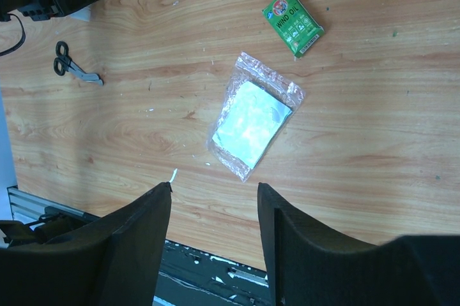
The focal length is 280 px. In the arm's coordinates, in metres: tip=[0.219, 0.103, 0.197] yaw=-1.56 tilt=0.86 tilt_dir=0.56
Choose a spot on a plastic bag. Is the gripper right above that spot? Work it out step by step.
Plastic bag: pixel (263, 95)
Where the gripper would land: (305, 146)
Error right in the picture: about -0.048 m
Error up in the picture: about 0.056 m
Picture right, in the arm's axes = (cos(yaw), sin(yaw)) = (cos(-1.56), sin(-1.56)) = (0.011, -1.000)
Picture up, in the arm's axes = (-sin(yaw), cos(yaw)) = (1.000, 0.011)
Move = error right * picture right + error up * picture up = -0.048 * (0.011, -1.000) + 0.056 * (1.000, 0.011) = (0.055, 0.049) m
Goal = tip + move = (0.219, 0.103) + (0.055, 0.049) = (0.274, 0.152) m
Distance to move = sqrt(0.055^2 + 0.049^2) = 0.074 m
Lined up (within 0.02 m)? 0.074 >= 0.02, so no
